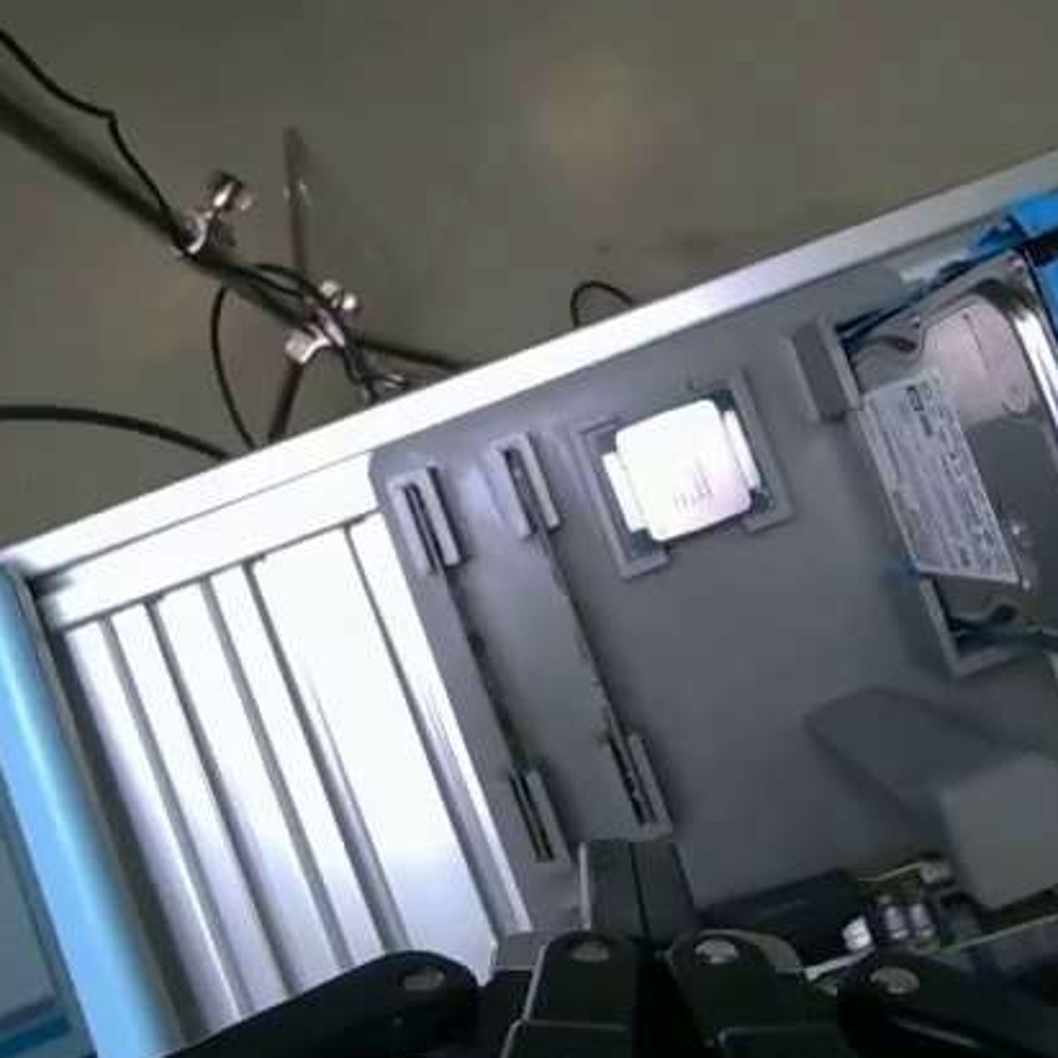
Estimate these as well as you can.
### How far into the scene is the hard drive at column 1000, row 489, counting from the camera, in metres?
0.258 metres.

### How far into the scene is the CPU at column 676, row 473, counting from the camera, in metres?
0.351 metres.

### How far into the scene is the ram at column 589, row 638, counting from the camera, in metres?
0.361 metres.

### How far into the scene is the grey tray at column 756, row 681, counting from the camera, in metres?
0.361 metres.

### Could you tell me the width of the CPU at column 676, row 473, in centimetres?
5.0 centimetres.

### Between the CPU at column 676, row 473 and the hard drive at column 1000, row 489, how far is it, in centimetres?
11.8 centimetres.

